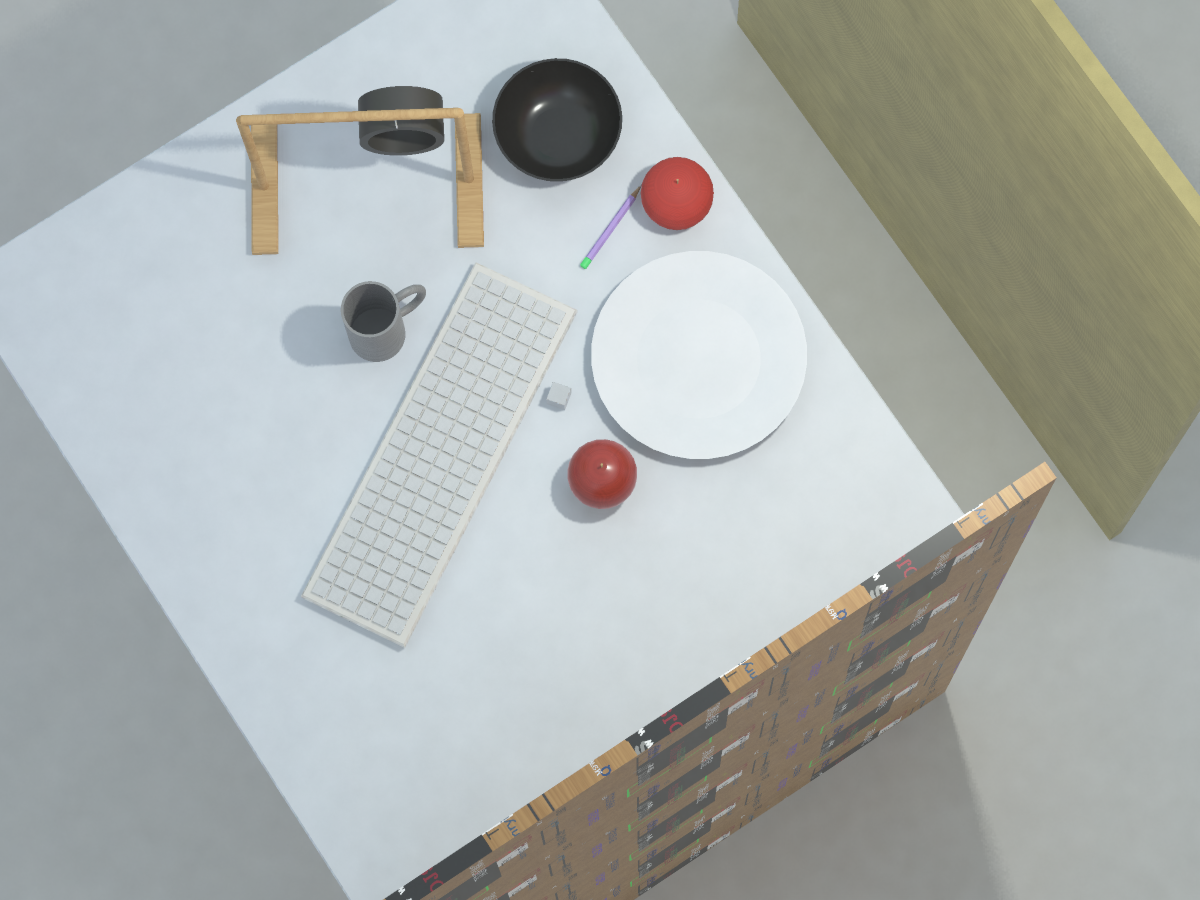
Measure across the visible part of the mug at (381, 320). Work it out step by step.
Physical size ≈ 9.0 cm
Opposite edges: (379, 361), (384, 285)
Size in the image = √((384 − 379)² + (361 − 285)²) = 76 px
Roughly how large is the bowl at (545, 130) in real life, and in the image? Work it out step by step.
Physical size ≈ 14.6 cm
Opposite edges: (512, 164), (601, 75)
Size in the image = √((601 − 512)² + (164 − 75)²) = 126 px
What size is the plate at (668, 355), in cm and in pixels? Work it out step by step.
Physical size ≈ 24.4 cm
Opposite edges: (591, 355), (806, 355)
Size in the image = 806 − 591 = 215 px
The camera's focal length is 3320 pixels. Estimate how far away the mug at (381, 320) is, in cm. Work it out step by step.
Depth = focal length × physical size / size in the image = 3320 × 9.0 / 76 = 393.2 cm
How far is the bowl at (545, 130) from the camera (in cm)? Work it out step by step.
Depth = focal length × physical size / size in the image = 3320 × 14.6 / 126 = 384.7 cm
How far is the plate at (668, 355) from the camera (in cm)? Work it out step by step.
Depth = focal length × physical size / size in the image = 3320 × 24.4 / 215 = 376.8 cm
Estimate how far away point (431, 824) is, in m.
3.657
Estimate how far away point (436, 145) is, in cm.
371.1
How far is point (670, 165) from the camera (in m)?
3.762
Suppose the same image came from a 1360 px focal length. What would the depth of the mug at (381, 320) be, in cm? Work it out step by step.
Depth = focal length × physical size / size in the image = 1360 × 9.0 / 76 = 161.1 cm
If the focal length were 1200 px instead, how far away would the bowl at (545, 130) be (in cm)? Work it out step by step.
Depth = focal length × physical size / size in the image = 1200 × 14.6 / 126 = 139.0 cm
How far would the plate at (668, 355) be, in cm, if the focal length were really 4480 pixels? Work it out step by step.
Depth = focal length × physical size / size in the image = 4480 × 24.4 / 215 = 508.4 cm
